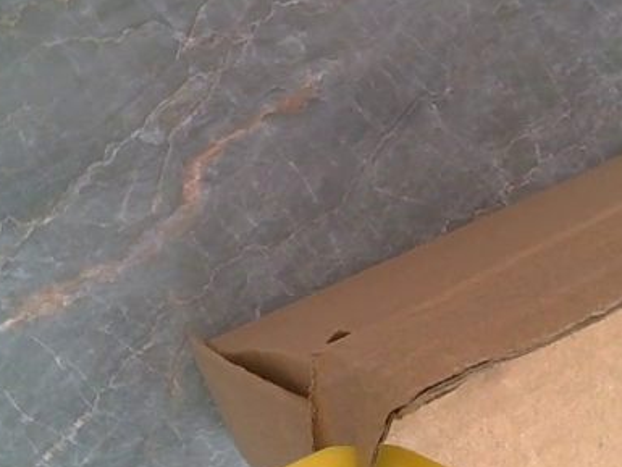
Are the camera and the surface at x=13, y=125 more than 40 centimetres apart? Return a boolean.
False
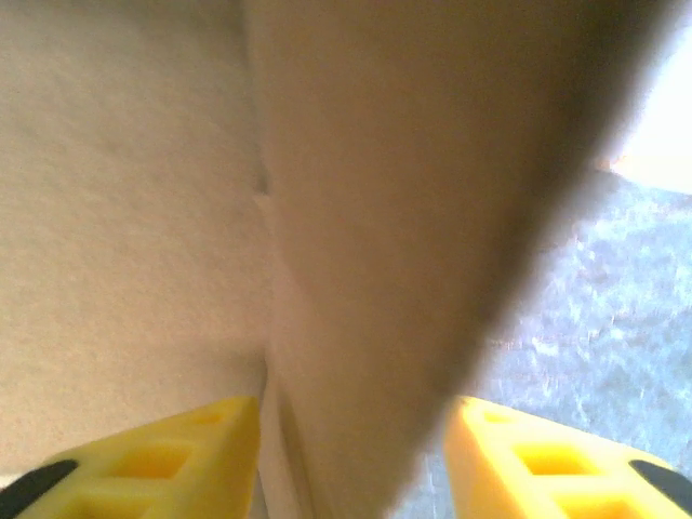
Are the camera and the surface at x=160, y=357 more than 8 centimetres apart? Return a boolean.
True
